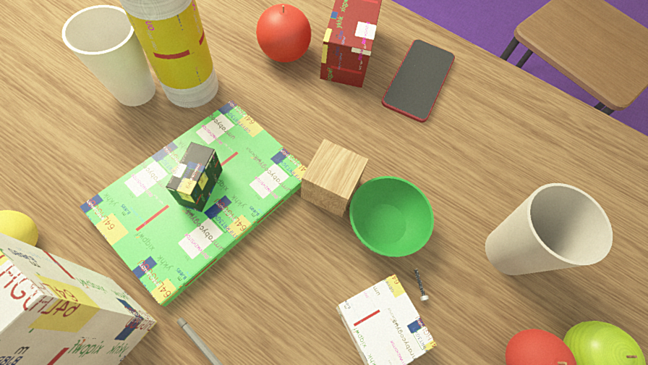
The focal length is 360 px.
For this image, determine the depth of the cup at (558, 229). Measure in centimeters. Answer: approx. 41.5cm
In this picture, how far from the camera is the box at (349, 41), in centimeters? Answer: approx. 49.0cm
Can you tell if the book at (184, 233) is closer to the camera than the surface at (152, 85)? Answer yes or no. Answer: yes
